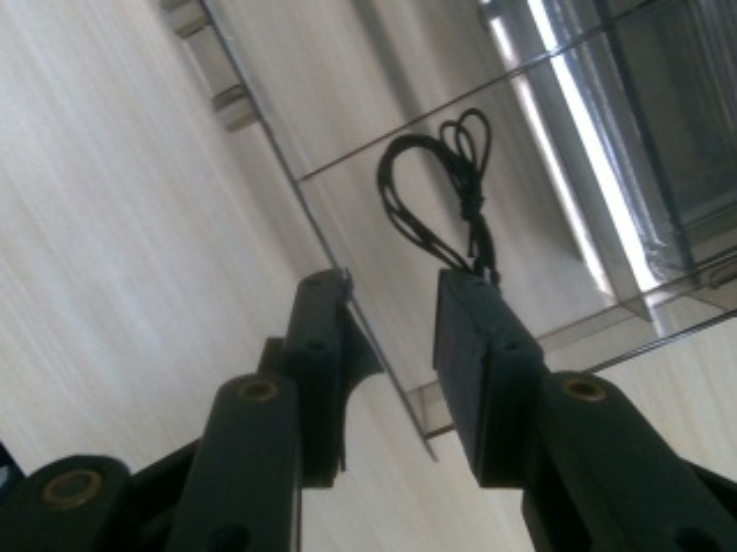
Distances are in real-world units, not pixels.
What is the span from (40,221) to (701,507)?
0.236 meters

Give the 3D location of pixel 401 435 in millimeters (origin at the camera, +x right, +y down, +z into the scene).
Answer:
(15, 75, 236)

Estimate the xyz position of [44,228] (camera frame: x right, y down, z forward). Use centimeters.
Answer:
(-13.8, -2.0, 20.6)

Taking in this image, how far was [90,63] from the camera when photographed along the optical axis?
19.2 centimetres

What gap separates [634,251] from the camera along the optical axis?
22.1cm

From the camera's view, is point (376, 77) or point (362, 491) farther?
point (362, 491)

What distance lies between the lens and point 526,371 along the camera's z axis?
74mm

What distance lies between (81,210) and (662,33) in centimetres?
24.6

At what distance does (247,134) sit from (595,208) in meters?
0.149

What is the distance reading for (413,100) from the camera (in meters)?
0.202

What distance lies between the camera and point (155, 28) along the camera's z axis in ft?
0.624

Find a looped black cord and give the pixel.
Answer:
[434,187]

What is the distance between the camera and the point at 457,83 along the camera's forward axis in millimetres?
201

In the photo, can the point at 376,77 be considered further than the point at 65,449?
No

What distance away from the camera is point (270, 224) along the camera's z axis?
21.0cm

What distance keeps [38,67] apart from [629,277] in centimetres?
26.1

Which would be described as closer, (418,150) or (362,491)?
(418,150)

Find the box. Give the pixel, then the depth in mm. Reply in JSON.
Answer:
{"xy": [666, 139], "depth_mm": 210}

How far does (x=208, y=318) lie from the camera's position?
219mm
